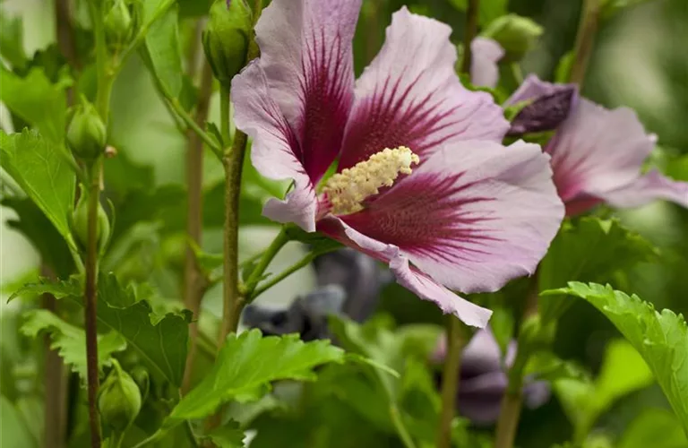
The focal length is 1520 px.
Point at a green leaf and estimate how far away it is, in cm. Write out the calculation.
Position in the image: (130, 323)
Edges: (42, 280), (185, 355)
Apparent span = √((185 − 42)² + (355 − 280)²) = 161 px
Actual span ≈ 4.5 cm
Depth = focal length × actual span ÷ apparent span = 1520 × 4.5 ÷ 161 = 42.5 cm
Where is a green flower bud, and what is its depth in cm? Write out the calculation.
Position in the image: (118, 399)
Edges: (115, 359), (119, 430)
Apparent span = √((119 − 115)² + (430 − 359)²) = 71 px
Actual span ≈ 1.9 cm
Depth = focal length × actual span ÷ apparent span = 1520 × 1.9 ÷ 71 = 40.7 cm
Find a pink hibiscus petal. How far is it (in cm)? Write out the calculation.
Position in the image: (468, 214)
Edges: (348, 225), (560, 202)
Apparent span = √((560 − 348)² + (225 − 202)²) = 213 px
Actual span ≈ 6.0 cm
Depth = focal length × actual span ÷ apparent span = 1520 × 6.0 ÷ 213 = 42.8 cm
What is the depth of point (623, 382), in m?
0.647
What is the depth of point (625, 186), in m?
0.498
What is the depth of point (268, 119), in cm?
40.0
